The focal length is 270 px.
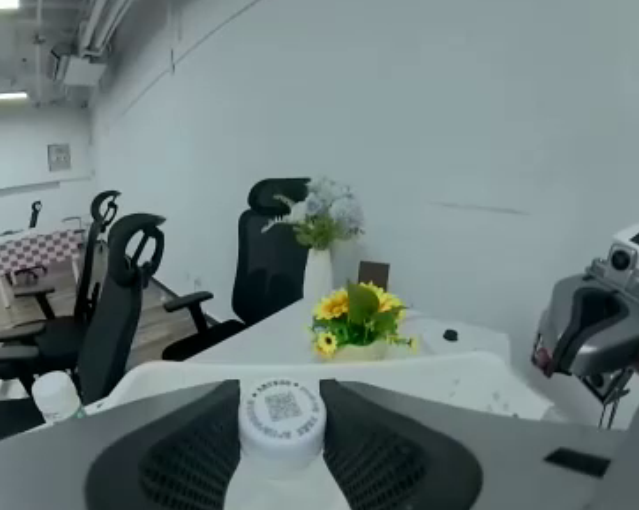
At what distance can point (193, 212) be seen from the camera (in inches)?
75.05

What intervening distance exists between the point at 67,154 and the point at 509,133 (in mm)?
6532

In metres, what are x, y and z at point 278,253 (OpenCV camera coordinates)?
(-0.185, -0.008, 1.181)

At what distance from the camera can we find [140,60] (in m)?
2.07

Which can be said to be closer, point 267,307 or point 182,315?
point 267,307

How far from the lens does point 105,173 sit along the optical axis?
3.63 m

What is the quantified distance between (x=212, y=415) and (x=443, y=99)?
1031 millimetres

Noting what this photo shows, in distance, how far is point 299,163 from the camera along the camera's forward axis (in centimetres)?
121.3

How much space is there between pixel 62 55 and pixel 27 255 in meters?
2.51

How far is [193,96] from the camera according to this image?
5.310 ft

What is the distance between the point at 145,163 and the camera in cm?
237.1

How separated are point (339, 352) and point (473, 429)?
467 millimetres

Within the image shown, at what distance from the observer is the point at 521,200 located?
0.74m

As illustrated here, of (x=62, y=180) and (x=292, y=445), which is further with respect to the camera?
(x=62, y=180)

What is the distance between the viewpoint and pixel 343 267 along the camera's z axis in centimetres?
119.6

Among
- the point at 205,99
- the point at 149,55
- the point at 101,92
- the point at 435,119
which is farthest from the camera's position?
the point at 101,92

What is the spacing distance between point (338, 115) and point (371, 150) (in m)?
0.22

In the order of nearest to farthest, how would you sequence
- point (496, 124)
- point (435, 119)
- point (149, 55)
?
point (496, 124)
point (435, 119)
point (149, 55)

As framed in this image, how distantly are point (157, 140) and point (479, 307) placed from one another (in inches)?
105.74

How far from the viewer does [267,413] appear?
0.09 m

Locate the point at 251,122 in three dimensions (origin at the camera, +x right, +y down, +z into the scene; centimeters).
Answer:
(-35.7, -73.2, 133.7)

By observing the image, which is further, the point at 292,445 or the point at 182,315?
the point at 182,315

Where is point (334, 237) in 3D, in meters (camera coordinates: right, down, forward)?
(0.033, -0.038, 0.583)
